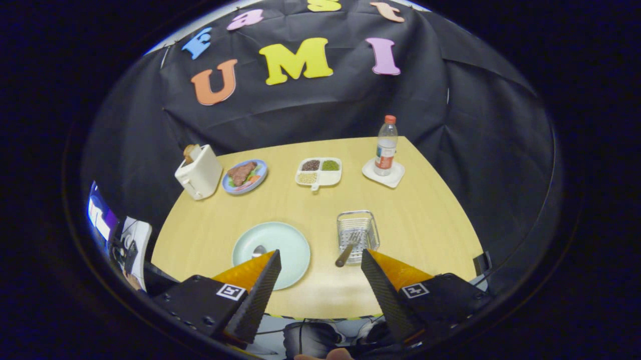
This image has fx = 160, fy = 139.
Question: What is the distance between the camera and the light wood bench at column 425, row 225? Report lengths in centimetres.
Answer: about 36.2 centimetres

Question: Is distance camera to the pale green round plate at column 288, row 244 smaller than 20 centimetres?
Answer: no

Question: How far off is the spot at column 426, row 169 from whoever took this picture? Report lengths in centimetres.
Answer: about 53.1 centimetres

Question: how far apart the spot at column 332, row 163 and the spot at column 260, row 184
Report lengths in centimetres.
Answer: about 28.0 centimetres

